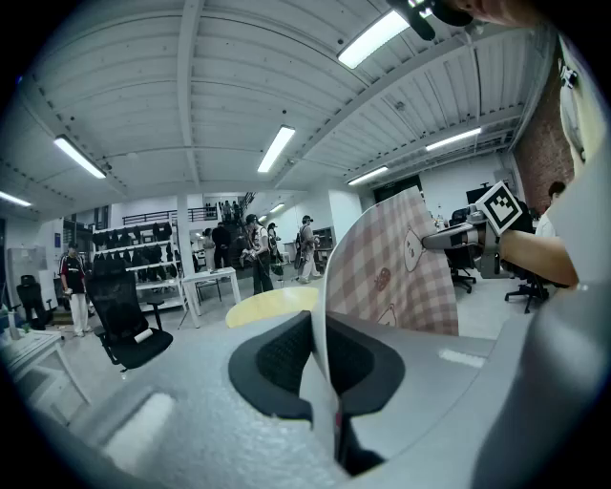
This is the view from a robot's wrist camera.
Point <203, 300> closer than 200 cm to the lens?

no

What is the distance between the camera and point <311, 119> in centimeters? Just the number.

192

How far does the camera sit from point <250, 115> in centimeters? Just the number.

161

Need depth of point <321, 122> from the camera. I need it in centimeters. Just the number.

200

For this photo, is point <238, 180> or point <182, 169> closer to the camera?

point <182, 169>

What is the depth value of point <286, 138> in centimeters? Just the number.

174

